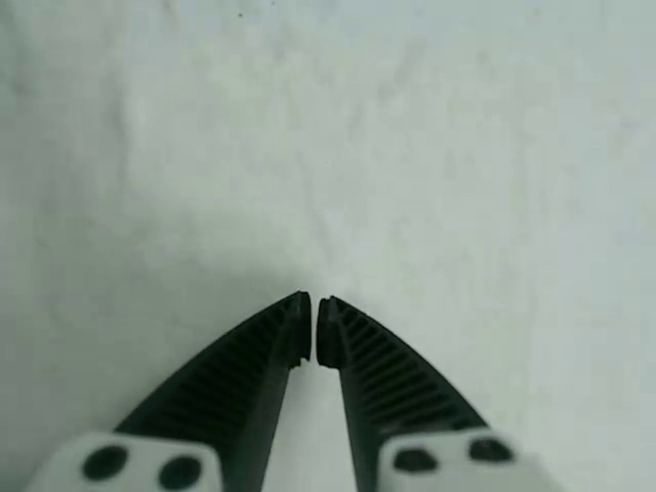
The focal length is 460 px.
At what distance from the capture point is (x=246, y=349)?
0.342 ft

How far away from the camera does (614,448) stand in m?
0.146

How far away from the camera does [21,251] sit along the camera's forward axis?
0.126 metres

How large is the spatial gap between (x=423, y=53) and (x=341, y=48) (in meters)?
0.026

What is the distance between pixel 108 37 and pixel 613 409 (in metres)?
0.190

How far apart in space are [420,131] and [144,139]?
0.083m

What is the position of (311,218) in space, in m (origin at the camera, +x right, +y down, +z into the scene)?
(-0.008, -0.008, 0.138)

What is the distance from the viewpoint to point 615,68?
15.5 cm

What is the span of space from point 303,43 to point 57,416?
0.422ft

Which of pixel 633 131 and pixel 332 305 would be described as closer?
pixel 332 305

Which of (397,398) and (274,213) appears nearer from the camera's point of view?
(397,398)

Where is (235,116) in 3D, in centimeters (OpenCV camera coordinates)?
(-3.0, -3.8, 13.7)

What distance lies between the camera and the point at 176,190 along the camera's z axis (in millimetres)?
132

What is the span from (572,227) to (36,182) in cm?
16.1

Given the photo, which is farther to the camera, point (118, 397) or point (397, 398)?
point (118, 397)

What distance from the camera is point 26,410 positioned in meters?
0.125

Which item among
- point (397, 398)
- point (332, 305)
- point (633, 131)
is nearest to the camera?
point (397, 398)

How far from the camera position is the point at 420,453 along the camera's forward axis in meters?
0.076

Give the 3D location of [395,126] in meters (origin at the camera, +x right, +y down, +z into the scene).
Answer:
(0.018, -0.037, 0.144)

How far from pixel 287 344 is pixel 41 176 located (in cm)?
8.4

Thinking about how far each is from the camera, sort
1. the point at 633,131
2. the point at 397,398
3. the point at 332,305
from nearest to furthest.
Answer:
the point at 397,398 → the point at 332,305 → the point at 633,131

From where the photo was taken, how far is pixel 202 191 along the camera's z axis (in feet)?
0.437

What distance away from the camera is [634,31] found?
15.6 cm
